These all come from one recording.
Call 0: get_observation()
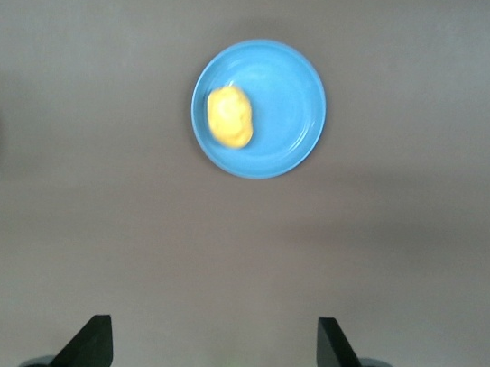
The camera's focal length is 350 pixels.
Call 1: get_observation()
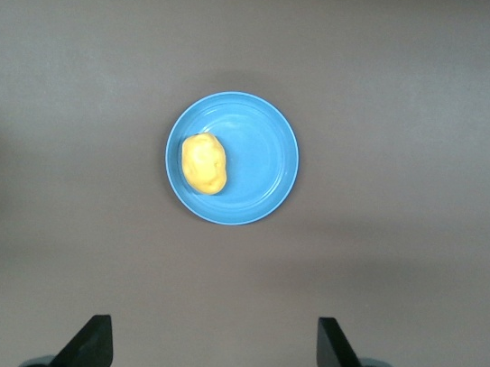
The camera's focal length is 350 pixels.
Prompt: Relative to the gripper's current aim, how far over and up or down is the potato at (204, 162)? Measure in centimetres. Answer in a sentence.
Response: The lateral and vertical move bringing the gripper in line with the potato at (204, 162) is 3.8cm left and 6.9cm up.

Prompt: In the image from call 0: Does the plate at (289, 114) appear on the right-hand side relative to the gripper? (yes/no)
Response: Yes

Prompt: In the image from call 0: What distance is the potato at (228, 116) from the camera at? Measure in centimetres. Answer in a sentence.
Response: The potato at (228, 116) has a depth from the camera of 48.9cm.

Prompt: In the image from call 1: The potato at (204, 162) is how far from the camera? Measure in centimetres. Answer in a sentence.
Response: The potato at (204, 162) appears at a camera distance of 49.1cm.

